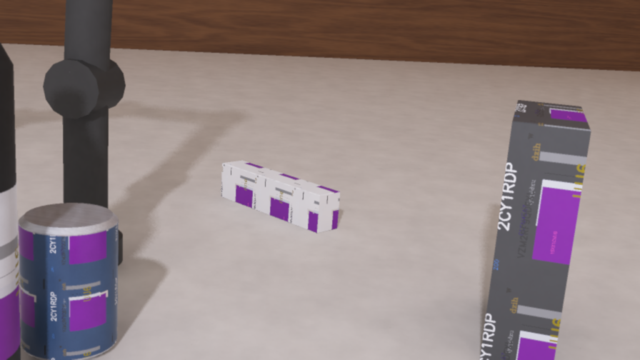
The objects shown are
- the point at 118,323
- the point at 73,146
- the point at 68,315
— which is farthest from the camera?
the point at 73,146

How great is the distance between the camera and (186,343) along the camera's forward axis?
633 millimetres

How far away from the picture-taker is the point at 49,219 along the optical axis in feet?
1.885

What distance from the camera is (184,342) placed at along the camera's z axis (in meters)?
0.634

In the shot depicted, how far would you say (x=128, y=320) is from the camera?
0.667 metres

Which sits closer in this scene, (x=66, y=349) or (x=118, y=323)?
(x=66, y=349)

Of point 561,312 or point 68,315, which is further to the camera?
point 561,312

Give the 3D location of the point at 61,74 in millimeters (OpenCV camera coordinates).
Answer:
(-244, -99, 714)

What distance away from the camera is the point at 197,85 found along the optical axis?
222.5cm

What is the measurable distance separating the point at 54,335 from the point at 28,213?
0.095m

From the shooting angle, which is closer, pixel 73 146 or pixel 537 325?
pixel 537 325

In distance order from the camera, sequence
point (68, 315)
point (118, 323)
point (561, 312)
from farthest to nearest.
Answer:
point (118, 323) → point (561, 312) → point (68, 315)

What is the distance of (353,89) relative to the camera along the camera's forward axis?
2.399m

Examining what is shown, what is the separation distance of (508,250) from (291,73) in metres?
2.161

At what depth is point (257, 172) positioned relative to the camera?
102.4cm

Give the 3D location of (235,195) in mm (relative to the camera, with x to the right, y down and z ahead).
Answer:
(-117, 21, 1052)

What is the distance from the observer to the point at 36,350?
1.905 ft

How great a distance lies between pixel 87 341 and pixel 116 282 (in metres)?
0.051

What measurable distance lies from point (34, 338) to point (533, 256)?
1.297 feet

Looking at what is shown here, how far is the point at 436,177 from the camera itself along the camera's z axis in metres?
1.292

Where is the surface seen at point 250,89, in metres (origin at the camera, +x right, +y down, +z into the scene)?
(-0.204, -0.265, 2.218)

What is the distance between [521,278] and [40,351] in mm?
382

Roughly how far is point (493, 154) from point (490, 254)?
64.5cm
